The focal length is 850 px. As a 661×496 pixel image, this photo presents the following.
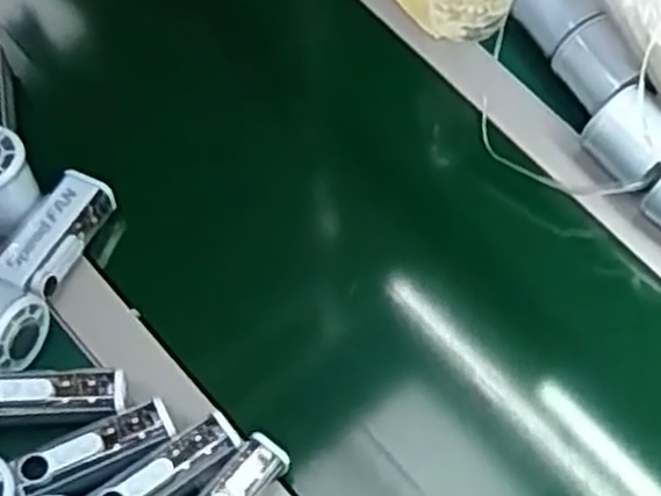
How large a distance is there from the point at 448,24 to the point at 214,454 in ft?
1.30

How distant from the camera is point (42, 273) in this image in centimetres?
58.4

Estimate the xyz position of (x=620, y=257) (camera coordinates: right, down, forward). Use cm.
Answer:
(23.4, 0.8, 68.3)

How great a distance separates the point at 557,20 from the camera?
66.6 cm

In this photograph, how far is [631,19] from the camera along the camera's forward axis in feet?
1.89

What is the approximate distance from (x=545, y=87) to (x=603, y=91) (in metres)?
0.05

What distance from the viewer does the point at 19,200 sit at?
600 mm

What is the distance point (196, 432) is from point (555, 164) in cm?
33.0

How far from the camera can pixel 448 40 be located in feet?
2.33

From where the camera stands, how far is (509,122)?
66.9cm

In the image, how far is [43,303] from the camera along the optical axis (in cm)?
57.8

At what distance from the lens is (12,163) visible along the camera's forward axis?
59.0 cm

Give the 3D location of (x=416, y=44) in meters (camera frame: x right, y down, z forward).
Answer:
(0.071, -0.163, 0.719)

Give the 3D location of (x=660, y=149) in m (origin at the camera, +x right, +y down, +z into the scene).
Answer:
(0.235, -0.069, 0.610)

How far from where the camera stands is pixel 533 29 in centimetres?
67.2
